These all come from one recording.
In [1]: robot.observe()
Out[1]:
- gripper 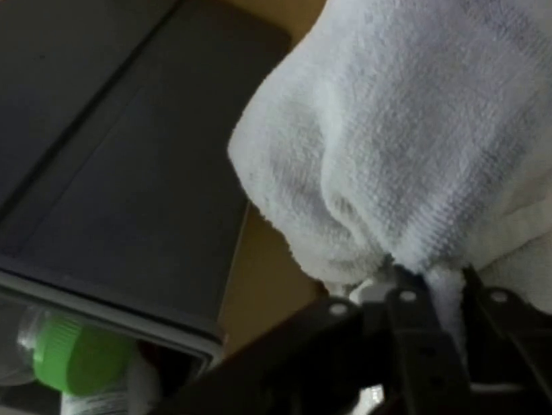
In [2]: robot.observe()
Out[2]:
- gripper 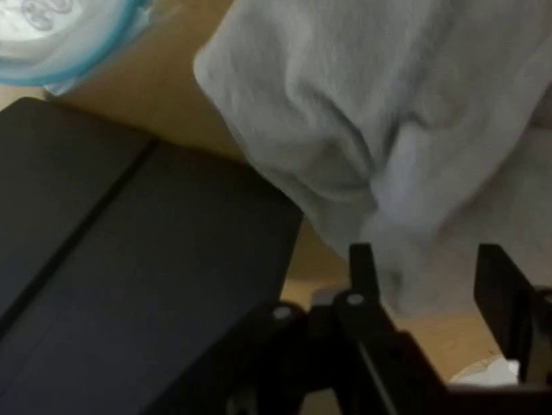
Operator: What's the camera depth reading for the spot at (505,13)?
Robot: About 193mm.
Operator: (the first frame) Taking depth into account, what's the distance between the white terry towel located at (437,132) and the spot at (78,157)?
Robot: About 218mm.
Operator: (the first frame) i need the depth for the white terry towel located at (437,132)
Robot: About 128mm.
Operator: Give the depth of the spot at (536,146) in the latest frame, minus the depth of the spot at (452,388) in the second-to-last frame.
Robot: 132mm.
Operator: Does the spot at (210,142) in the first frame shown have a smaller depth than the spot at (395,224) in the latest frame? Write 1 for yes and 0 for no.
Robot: 0
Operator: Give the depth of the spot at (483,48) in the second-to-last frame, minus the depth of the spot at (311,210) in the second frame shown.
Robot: -140mm.
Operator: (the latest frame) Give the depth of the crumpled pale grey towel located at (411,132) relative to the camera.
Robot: About 204mm.
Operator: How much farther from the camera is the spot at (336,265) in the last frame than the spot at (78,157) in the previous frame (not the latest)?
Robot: 79mm.
